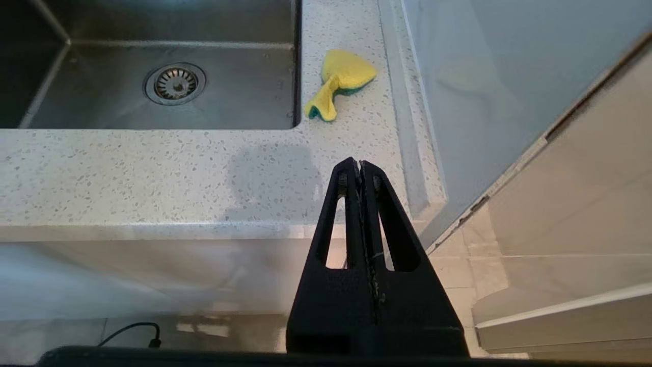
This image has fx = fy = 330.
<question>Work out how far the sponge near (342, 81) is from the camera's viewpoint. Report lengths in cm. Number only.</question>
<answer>34.4</answer>
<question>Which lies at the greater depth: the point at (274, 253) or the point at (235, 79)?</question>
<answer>point at (235, 79)</answer>
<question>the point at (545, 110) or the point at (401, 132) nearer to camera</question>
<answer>point at (545, 110)</answer>
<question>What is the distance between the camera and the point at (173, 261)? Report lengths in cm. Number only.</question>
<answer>35.5</answer>
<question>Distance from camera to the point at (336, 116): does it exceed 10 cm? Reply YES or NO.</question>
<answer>YES</answer>
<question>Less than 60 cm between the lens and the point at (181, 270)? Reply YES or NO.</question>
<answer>YES</answer>
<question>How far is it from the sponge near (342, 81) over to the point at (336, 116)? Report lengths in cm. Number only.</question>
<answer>3.7</answer>
